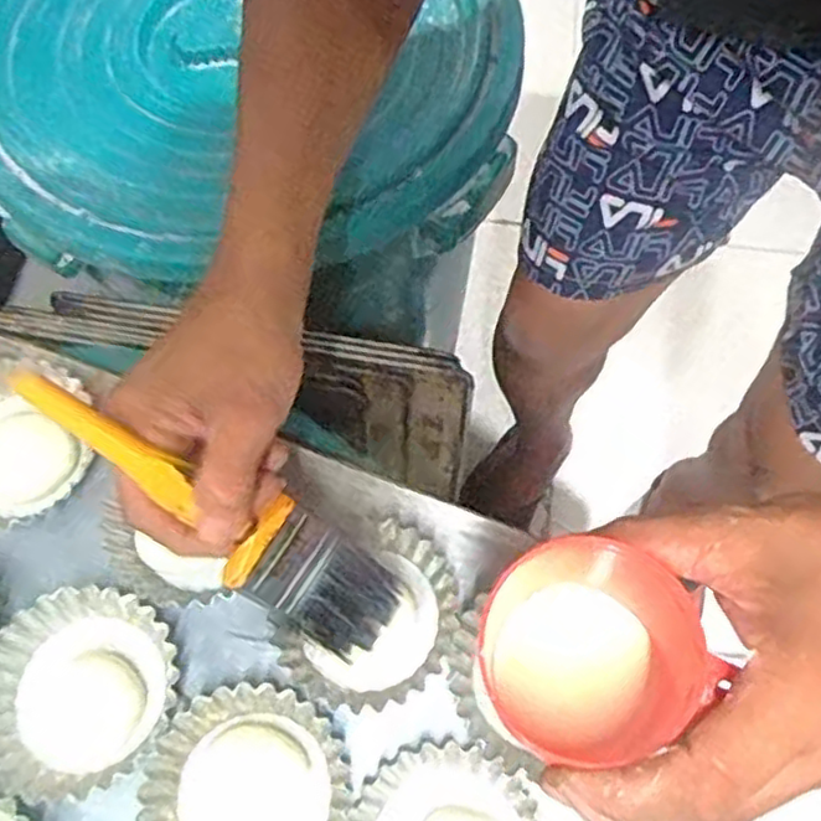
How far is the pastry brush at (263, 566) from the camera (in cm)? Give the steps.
Edge pixels: (10, 375), (385, 628)
Physical span parallel to the image plane ~ 20.1 cm
Apparent span = sqrt((385 - 10)**2 + (628 - 375)**2) = 452 px
Focal length ~ 790 px
Distance from the camera = focal length * physical span / apparent span = 790 * 20.1 / 452 = 35.1 cm
